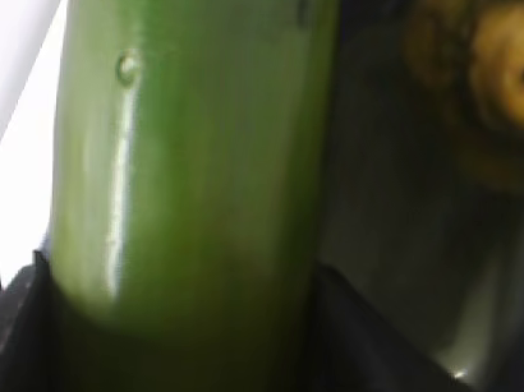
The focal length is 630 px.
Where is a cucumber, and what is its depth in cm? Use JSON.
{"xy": [182, 141], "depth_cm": 8.6}
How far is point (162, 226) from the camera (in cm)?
8.7
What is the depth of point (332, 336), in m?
0.095
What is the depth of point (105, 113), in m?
0.089
